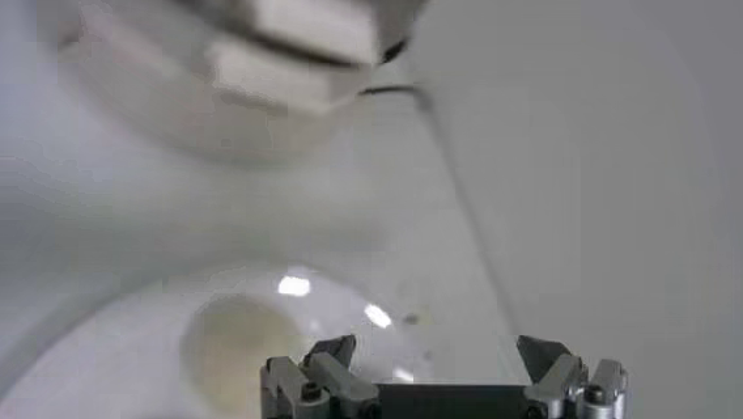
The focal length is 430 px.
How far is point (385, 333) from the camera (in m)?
0.385
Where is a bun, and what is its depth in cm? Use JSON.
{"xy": [237, 343], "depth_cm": 31.3}
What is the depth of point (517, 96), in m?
0.551
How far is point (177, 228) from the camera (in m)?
0.331
